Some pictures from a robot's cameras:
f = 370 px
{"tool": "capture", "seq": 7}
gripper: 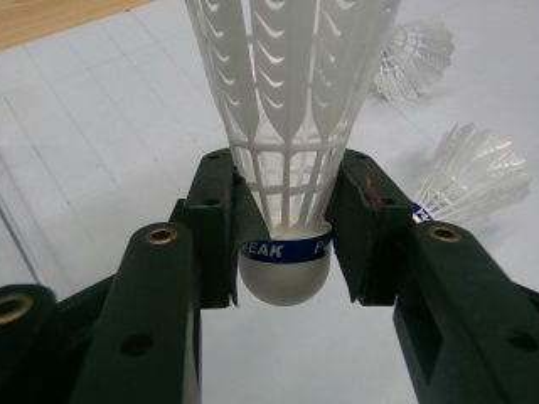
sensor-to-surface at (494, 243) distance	24.4cm
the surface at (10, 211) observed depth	21.4cm
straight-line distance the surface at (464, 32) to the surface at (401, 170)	19.4cm
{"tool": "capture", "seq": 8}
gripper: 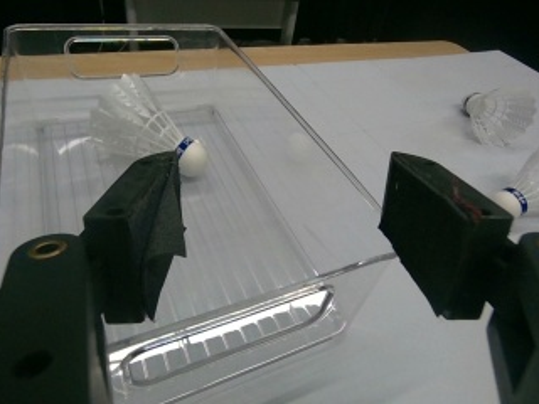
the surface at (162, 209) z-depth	9.1cm
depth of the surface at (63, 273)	6.5cm
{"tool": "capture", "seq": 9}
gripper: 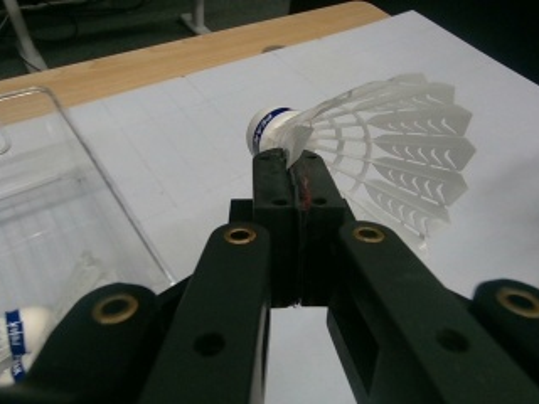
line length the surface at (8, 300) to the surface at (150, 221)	9.9cm
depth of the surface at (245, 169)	31.6cm
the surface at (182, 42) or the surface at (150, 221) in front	the surface at (150, 221)
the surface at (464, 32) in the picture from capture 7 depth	35.6cm
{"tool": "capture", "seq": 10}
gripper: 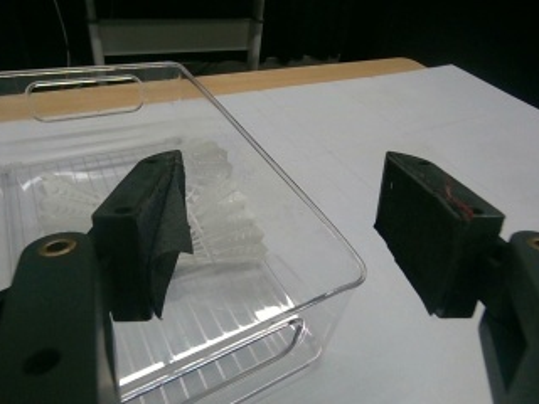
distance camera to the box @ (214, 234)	22.6cm
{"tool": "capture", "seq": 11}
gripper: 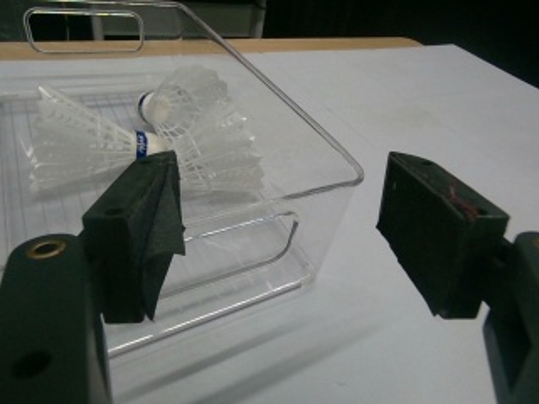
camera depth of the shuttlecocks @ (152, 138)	24.1cm
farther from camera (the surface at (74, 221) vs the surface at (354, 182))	the surface at (74, 221)
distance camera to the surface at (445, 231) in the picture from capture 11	8.2cm
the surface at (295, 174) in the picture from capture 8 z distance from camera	23.9cm
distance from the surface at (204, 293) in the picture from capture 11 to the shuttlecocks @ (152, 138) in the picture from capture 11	12.4cm
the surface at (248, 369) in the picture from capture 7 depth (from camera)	18.8cm
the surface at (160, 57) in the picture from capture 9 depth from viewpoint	43.6cm
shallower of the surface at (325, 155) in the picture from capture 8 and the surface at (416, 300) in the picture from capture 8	the surface at (325, 155) in the picture from capture 8
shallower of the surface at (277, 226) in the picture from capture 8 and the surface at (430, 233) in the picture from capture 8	the surface at (430, 233) in the picture from capture 8
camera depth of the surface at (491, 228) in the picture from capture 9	31.4cm
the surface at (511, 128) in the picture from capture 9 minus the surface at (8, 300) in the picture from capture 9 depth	19.1cm
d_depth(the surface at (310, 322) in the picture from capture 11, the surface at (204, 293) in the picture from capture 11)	3.0cm
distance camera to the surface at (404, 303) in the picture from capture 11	21.5cm
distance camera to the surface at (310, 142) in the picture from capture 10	39.7cm
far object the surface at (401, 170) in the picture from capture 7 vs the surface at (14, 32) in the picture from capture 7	the surface at (14, 32) in the picture from capture 7
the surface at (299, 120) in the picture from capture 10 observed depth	43.3cm
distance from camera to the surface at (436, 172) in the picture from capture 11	9.4cm
